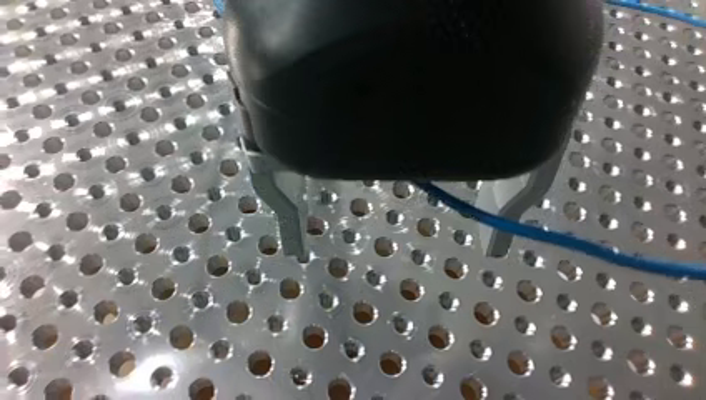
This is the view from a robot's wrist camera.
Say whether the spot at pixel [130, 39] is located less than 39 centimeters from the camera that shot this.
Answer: Yes
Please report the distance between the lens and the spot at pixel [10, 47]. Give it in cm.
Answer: Roughly 23.2 centimeters from the viewpoint.
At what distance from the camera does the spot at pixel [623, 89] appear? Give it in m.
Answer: 0.252 meters or so.
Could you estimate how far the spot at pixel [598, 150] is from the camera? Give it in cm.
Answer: I'd estimate 23.0 centimeters.
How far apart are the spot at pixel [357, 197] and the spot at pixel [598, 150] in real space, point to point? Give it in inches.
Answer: Best guess: 4.5 inches.
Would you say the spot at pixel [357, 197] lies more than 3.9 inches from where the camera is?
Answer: Yes
